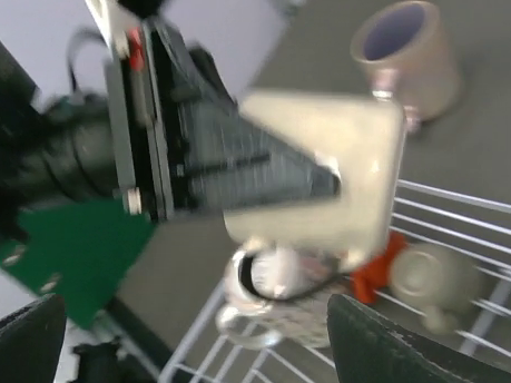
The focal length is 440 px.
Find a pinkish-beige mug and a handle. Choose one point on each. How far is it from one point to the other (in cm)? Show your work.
Pinkish-beige mug: pixel (401, 35), depth ≈ 51.3 cm
Handle: pixel (227, 317), depth ≈ 45.6 cm
Offset in the image plane ≈ 38.7 cm
Depth offset = 51.3 − 45.6 = 5.7 cm
Straight-line distance = √(offset in the image plane² + depth offset²) = √(38.7² + 5.7²) = 39.1 cm
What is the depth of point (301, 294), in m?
0.40
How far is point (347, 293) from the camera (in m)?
0.45
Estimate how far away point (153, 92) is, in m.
0.22
